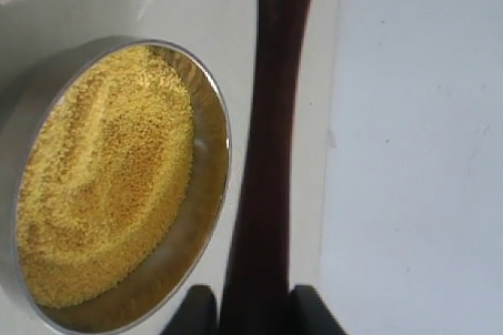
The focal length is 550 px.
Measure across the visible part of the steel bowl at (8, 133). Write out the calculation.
Real size ≈ 13.2 cm
Edge pixels: (17, 301), (185, 49)
Size in pixels = √((185 − 17)² + (301 − 49)²) = 303 px
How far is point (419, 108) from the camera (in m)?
0.520
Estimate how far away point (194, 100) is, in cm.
29.3
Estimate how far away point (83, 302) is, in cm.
27.4
